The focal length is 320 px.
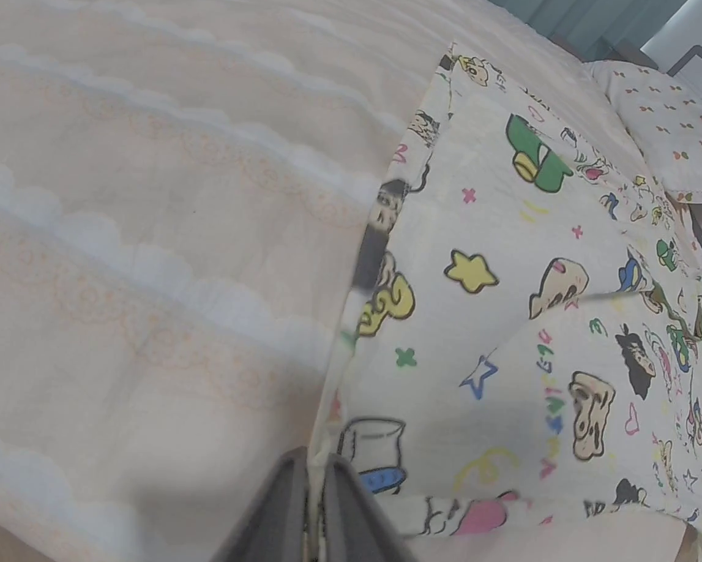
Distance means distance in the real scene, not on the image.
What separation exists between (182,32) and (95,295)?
0.611ft

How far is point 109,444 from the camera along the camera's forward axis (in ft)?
0.221

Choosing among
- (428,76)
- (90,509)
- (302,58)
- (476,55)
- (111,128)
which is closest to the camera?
(90,509)

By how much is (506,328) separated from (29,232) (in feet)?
0.628

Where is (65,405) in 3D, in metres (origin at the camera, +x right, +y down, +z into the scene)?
(-0.081, 0.036, 0.065)

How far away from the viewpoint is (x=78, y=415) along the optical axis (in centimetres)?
6.6

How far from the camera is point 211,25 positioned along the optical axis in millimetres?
169

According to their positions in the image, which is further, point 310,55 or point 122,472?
point 310,55

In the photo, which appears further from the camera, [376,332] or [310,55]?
[310,55]

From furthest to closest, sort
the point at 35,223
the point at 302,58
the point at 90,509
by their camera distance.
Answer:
the point at 302,58 > the point at 35,223 > the point at 90,509

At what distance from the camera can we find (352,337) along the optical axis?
10.7 cm

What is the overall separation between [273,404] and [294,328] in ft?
0.086

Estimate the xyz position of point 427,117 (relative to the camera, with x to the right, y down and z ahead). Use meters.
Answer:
(0.053, -0.108, 0.198)

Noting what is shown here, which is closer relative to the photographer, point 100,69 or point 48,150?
point 48,150

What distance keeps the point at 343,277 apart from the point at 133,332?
0.247ft

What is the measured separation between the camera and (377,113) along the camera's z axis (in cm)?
18.2

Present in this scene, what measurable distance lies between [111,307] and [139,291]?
10mm

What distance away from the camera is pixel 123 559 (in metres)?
0.059

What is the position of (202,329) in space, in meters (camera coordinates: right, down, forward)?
(-0.046, 0.015, 0.092)

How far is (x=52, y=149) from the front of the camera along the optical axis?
92 millimetres

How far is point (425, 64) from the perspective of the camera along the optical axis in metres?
0.242

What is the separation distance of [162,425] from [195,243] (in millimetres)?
61

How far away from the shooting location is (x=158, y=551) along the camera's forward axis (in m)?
0.062
